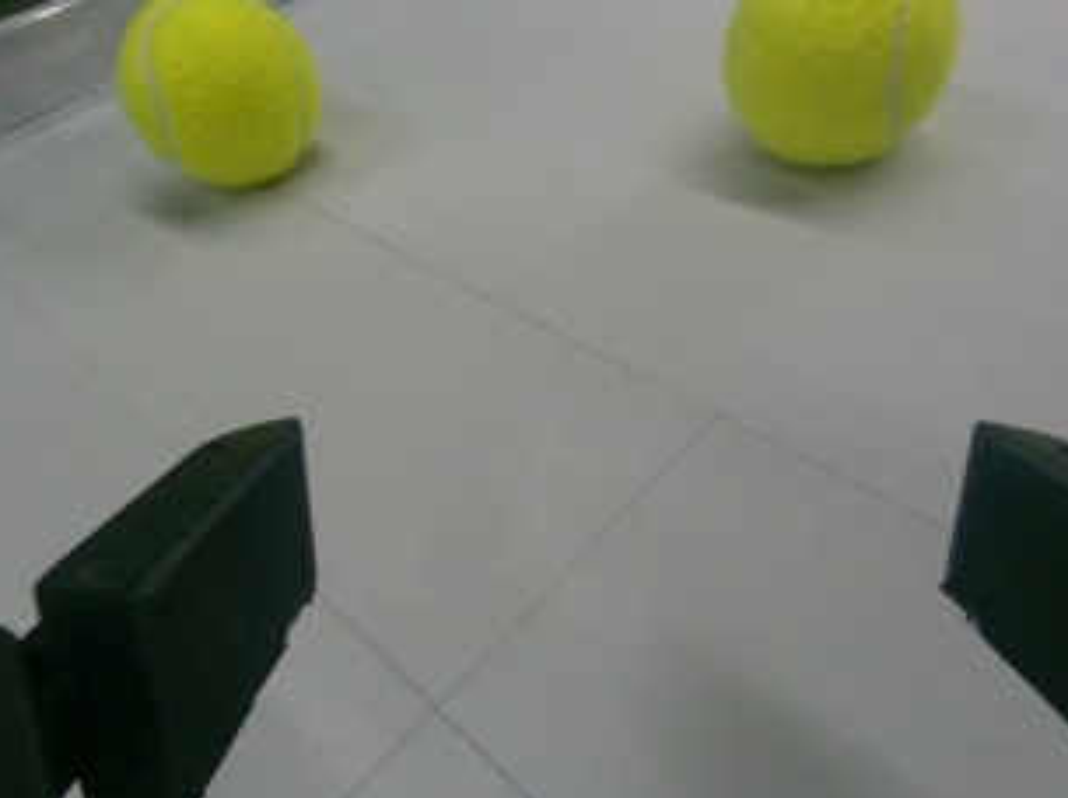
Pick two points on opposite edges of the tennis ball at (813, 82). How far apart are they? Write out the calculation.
Actual size ≈ 6.2 cm
Endpoints: (726, 82), (943, 82)
Apparent size = 943 − 726 = 217 px
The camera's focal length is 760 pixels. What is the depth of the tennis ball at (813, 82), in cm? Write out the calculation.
Distance = focal length × actual size ÷ apparent size = 760 × 6.2 ÷ 217 = 21.7 cm
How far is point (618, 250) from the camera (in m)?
0.240
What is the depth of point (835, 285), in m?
0.217
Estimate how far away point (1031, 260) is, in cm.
21.3
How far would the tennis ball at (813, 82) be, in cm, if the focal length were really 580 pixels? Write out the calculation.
Distance = focal length × actual size ÷ apparent size = 580 × 6.2 ÷ 217 = 16.6 cm
